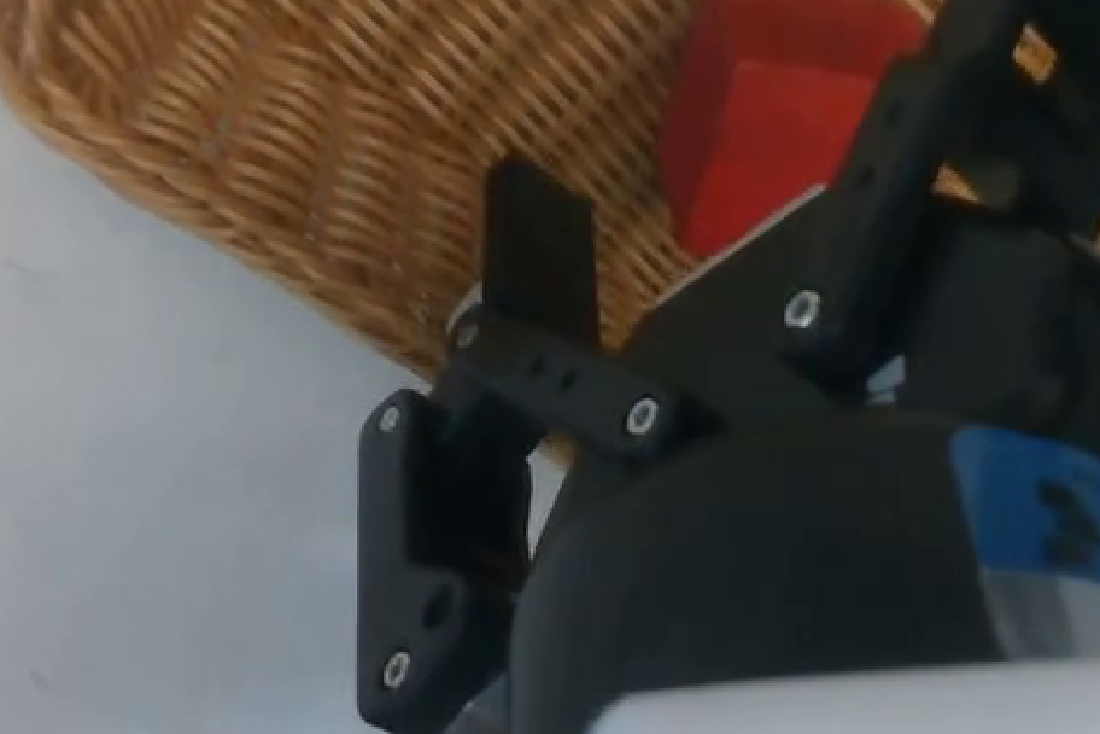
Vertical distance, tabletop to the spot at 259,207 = 2 inches
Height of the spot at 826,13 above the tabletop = 1 inch
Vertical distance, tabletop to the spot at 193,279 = 0 inches
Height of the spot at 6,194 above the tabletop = 0 inches
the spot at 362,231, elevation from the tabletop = 2 inches
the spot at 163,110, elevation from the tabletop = 2 inches
